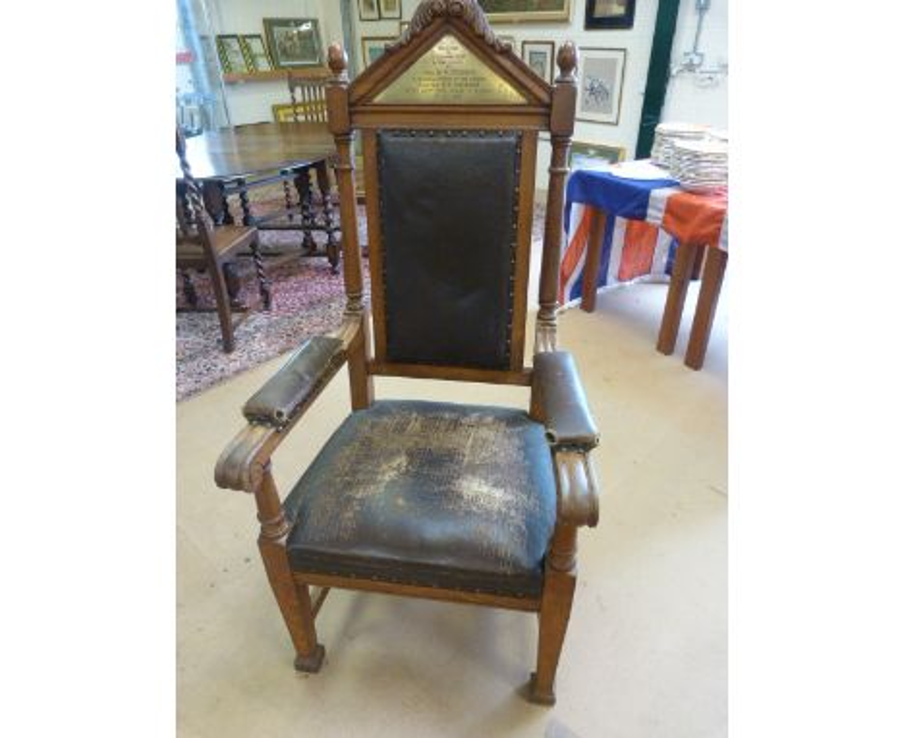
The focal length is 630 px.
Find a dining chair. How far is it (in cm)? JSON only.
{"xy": [213, 254], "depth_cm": 246.8}
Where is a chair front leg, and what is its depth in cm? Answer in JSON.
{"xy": [284, 578], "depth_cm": 126.2}
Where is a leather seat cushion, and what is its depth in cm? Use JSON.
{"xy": [429, 499], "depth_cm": 125.5}
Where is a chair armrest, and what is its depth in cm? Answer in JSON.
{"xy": [282, 406], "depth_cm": 118.1}
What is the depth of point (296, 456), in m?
2.034
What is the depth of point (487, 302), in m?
1.420
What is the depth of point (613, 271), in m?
3.124
